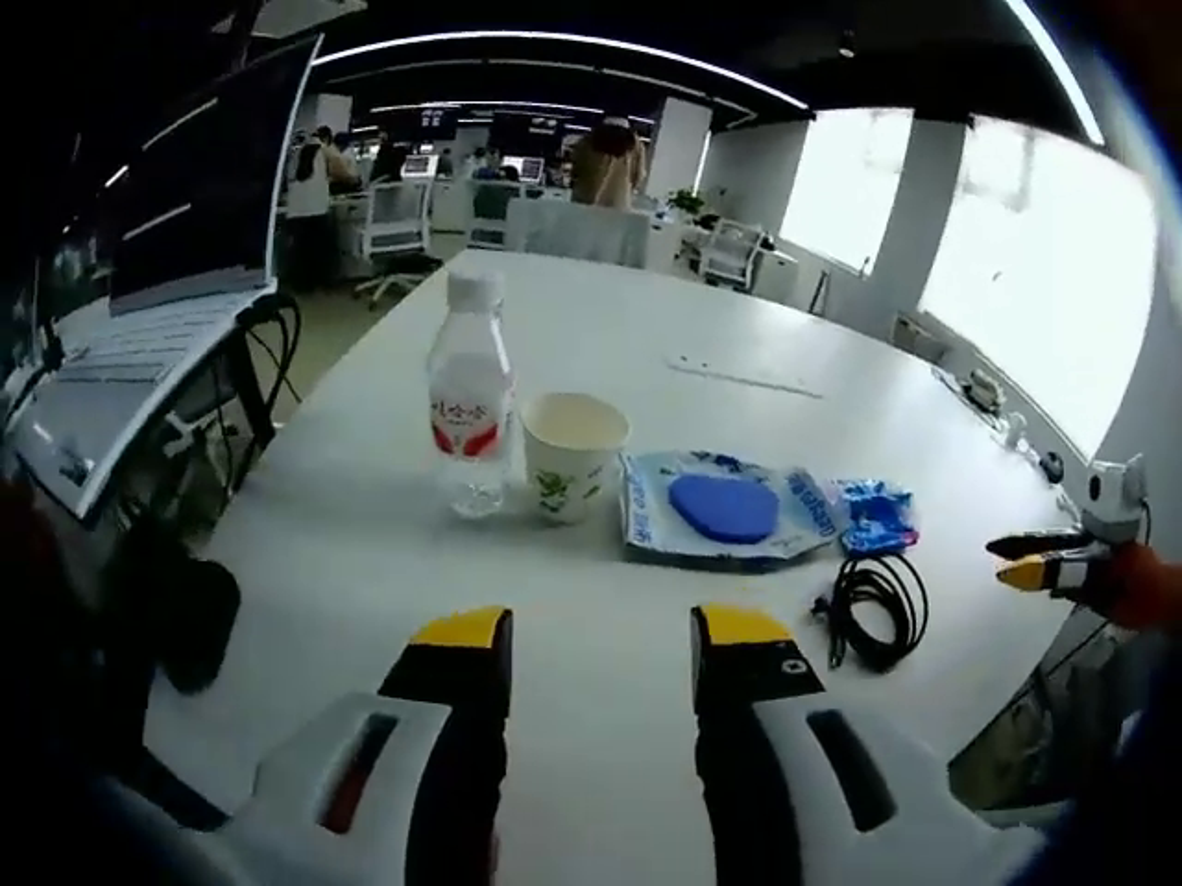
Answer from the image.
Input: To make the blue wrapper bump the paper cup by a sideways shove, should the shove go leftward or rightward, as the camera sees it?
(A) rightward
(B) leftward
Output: B
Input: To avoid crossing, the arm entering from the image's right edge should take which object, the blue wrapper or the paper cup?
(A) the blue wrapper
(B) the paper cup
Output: A
